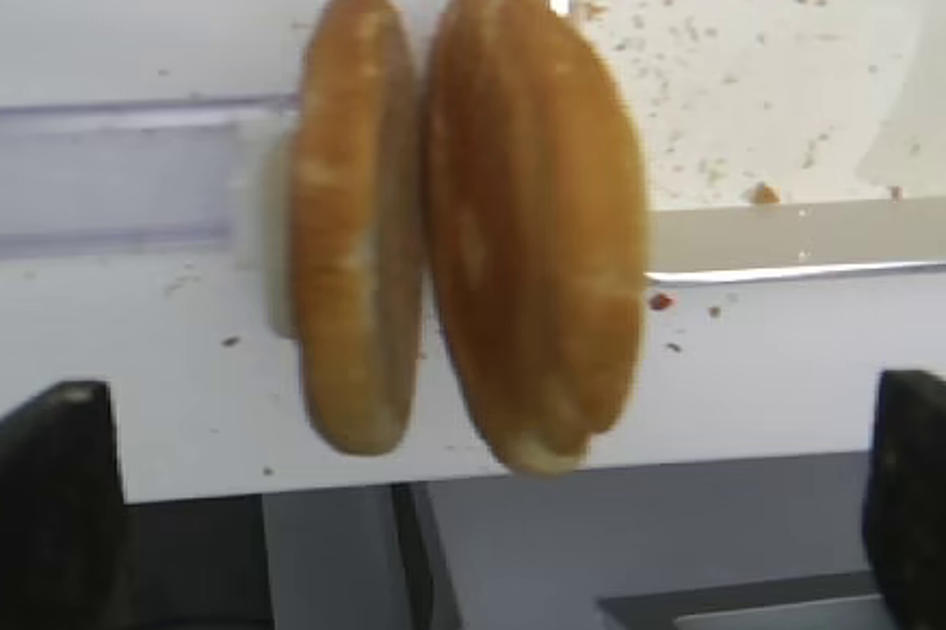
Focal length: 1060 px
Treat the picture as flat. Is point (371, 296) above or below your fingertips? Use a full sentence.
Point (371, 296) appears above the fingertips in the picture.
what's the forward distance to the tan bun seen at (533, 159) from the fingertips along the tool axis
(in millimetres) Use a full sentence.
The forward distance from the fingertips along the tool axis to the tan bun seen at (533, 159) is 54 mm.
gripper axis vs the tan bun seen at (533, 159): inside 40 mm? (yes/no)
yes
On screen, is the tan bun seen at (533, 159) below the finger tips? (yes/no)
No.
